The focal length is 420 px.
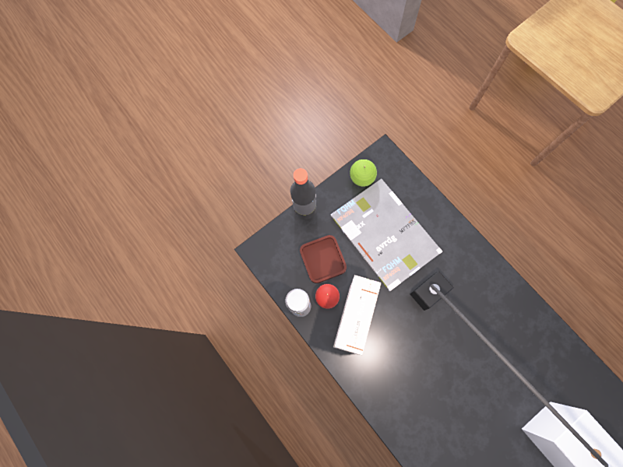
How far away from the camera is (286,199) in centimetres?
191.7

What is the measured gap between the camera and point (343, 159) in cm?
195.9

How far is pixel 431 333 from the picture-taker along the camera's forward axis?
3.433ft

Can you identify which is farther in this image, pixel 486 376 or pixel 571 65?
pixel 571 65

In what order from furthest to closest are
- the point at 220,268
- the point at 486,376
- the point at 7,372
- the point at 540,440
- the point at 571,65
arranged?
the point at 220,268 > the point at 571,65 > the point at 486,376 > the point at 540,440 > the point at 7,372

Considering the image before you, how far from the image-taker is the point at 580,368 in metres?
1.01

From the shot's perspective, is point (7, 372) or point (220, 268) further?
point (220, 268)

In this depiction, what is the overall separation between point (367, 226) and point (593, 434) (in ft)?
2.12

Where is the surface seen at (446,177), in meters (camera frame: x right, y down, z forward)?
(0.610, -0.252, 1.920)

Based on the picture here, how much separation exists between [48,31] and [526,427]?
2.68 meters

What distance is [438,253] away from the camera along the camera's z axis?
108.6 centimetres

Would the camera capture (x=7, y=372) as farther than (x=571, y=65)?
No

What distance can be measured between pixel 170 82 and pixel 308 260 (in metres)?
1.46

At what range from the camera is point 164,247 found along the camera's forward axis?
73.92 inches

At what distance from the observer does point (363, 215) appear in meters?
1.12

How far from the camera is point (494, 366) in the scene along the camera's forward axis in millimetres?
1021

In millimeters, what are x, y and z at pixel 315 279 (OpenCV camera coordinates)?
(9, 119, 1088)

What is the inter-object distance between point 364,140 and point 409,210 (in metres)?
0.93

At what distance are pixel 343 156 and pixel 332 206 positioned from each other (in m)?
0.87

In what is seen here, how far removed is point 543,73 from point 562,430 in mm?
1232

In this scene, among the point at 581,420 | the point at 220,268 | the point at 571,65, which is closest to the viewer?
the point at 581,420

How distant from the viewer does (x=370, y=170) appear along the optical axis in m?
1.10

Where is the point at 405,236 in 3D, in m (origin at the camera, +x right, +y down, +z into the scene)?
(0.243, 0.007, 1.101)
